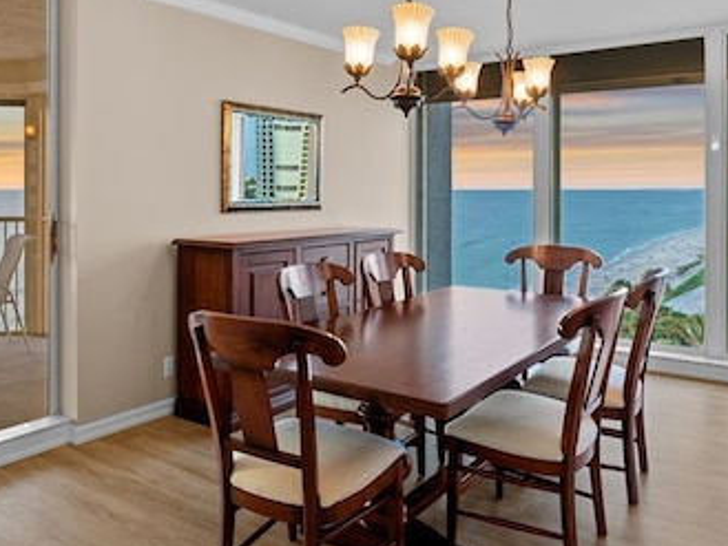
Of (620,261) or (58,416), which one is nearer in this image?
(58,416)

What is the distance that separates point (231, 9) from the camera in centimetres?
419

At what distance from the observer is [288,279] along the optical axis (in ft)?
9.50

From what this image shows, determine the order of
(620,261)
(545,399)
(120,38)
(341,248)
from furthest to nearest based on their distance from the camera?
(620,261), (341,248), (120,38), (545,399)

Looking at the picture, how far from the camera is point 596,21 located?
4554mm

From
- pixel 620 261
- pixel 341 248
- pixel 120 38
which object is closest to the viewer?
pixel 120 38

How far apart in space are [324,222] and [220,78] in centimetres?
147

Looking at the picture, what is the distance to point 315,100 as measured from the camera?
5.04 metres

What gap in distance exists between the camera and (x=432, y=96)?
606 centimetres

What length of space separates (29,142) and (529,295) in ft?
9.89

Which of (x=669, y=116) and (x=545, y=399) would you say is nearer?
(x=545, y=399)

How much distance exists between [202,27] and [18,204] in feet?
5.12

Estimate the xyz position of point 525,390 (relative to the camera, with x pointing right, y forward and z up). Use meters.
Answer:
(0.73, 3.16, -0.52)

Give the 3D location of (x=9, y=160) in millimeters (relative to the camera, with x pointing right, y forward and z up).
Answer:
(-2155, 4009, 692)

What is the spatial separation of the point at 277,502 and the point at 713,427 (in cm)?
291

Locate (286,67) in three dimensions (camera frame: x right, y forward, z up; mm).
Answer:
(-560, 4746, 1487)

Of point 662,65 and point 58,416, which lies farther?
point 662,65

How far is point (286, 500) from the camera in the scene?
6.76 feet

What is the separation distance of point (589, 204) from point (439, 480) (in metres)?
3.37

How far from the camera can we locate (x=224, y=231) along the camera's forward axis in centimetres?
437

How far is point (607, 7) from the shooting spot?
4219mm

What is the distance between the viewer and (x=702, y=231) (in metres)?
5.00

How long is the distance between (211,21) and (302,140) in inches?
44.1
